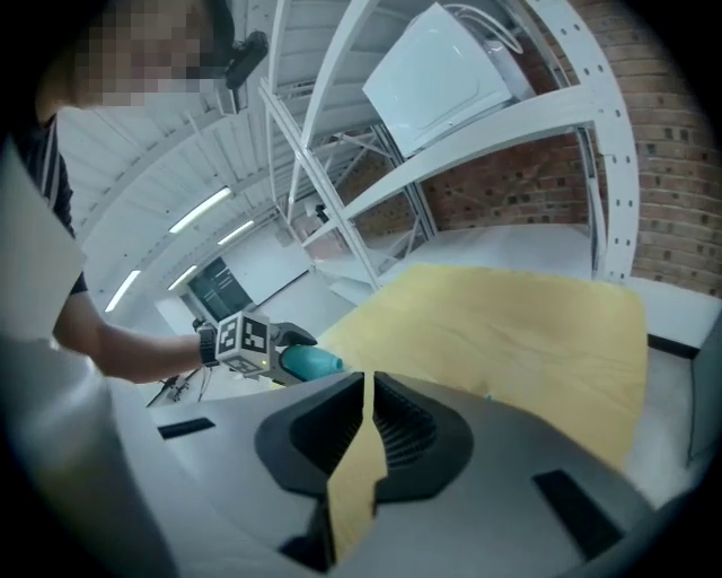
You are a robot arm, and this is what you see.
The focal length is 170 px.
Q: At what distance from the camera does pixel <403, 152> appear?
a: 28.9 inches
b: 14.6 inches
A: b
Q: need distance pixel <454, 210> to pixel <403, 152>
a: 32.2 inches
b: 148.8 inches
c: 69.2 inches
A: a
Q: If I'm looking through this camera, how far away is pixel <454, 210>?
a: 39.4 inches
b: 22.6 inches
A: a
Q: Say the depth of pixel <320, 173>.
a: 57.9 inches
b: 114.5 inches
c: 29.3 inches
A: c
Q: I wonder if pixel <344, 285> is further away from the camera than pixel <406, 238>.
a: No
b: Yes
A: b
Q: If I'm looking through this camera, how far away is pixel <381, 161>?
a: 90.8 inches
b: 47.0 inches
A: b
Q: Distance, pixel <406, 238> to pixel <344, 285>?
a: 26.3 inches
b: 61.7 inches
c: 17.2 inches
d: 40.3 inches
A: b
